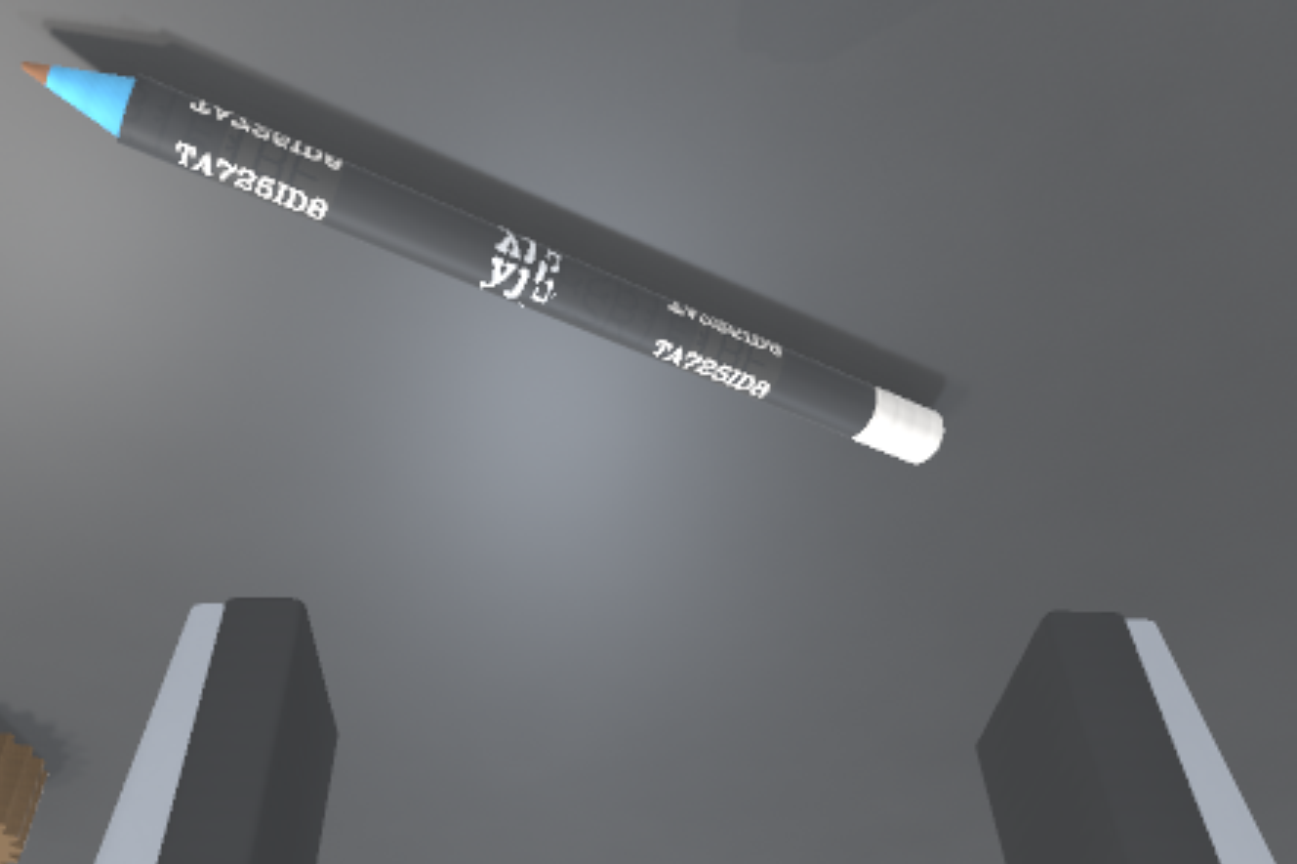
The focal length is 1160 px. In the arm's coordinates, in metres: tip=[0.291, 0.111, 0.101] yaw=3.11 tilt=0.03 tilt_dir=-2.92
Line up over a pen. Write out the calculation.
Pen: pixel (487, 256)
Where the gripper would land: (624, 218)
Gap right in the picture ≈ -0.020 m
Gap up in the picture ≈ -0.001 m
Picture right, in the arm's axes = (cos(yaw), sin(yaw)) = (cos(3.11), sin(3.11)) = (-1.000, 0.032)
Picture up, in the arm's axes = (-sin(yaw), cos(yaw)) = (-0.032, -1.000)
Move = gap right × picture right + gap up × picture up = -0.020 × (-1.000, 0.032) + (-0.001) × (-0.032, -1.000) = (0.020, 0.000) m
Target = tip + move = (0.291, 0.111) + (0.020, 0.000) = (0.311, 0.111) m
Distance to move = √(0.020² + 0.000²) = 0.02000 m
Lined up already (within 0.02 m)? 0.02000 ≥ 0.02, so no
